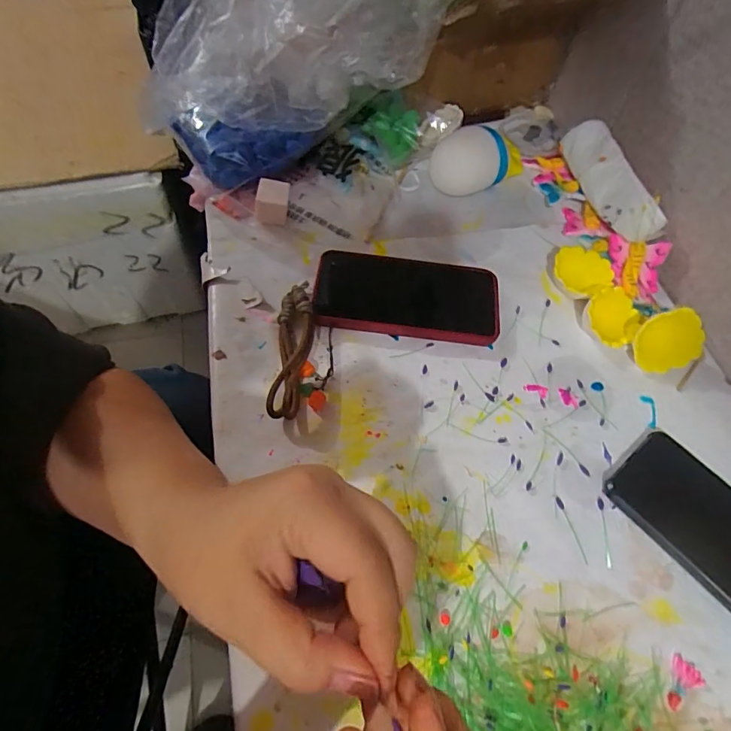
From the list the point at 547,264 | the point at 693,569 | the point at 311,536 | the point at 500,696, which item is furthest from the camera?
the point at 547,264

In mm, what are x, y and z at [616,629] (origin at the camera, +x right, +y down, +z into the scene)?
(163, 171, 288)

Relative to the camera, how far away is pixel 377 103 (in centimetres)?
50.2

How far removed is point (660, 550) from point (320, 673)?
0.929 ft

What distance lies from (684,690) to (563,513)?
0.12 meters

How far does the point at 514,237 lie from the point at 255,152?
29.1 centimetres

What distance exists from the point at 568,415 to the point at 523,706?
20.5 cm

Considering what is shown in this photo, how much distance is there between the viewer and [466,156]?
1.543 feet

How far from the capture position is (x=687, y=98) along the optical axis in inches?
15.61

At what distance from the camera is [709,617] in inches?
11.64

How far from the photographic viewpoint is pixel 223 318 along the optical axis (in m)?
0.39

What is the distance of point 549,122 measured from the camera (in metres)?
0.56

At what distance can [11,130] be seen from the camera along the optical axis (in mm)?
768

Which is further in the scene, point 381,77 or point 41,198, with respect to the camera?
point 41,198

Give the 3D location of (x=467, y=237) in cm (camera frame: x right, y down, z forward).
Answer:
(10.9, -13.7, 47.6)

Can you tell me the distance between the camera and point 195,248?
37.21 inches

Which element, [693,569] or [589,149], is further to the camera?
[589,149]

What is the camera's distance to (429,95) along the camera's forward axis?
506 mm

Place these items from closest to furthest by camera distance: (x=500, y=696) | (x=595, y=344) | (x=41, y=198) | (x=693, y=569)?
(x=500, y=696) < (x=693, y=569) < (x=595, y=344) < (x=41, y=198)

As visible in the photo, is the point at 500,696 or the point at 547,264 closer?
the point at 500,696

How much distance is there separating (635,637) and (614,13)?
1.811ft

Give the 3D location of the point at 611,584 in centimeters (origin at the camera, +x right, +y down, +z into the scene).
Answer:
(16.7, 14.9, 30.3)

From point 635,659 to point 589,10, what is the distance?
586mm
